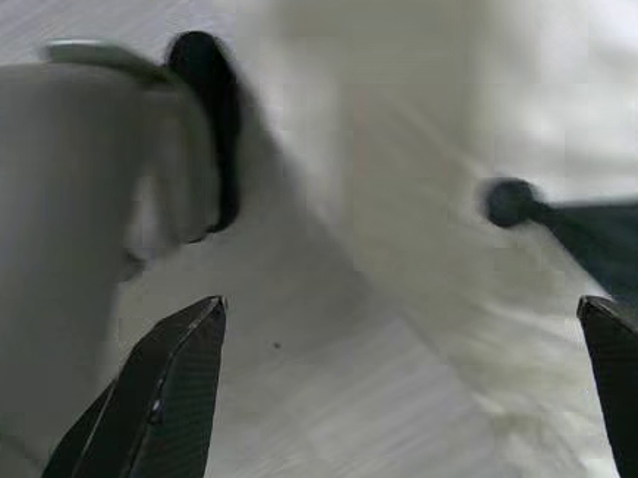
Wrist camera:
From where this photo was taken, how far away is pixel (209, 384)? It's roughly 101 mm from the lens.
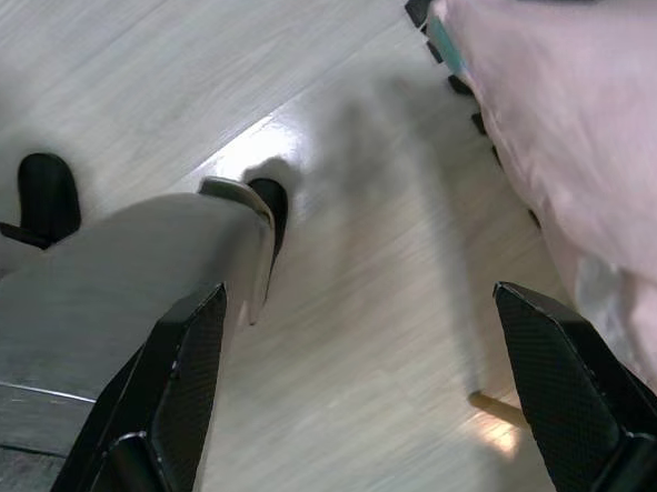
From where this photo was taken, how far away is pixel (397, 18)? It's roughly 566 mm from the lens.
